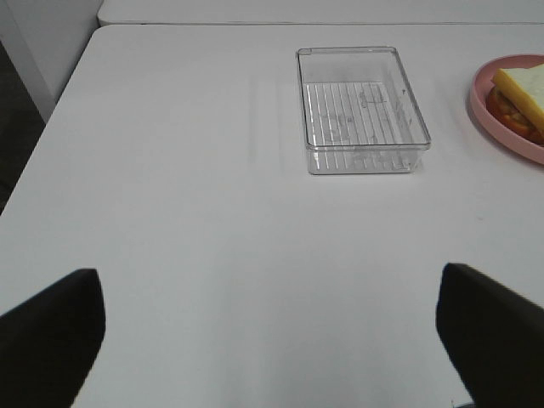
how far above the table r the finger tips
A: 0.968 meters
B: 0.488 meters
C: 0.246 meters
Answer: C
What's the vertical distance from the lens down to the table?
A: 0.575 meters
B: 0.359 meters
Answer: B
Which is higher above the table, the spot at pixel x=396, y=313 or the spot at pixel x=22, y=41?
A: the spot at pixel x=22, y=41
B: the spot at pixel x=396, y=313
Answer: A
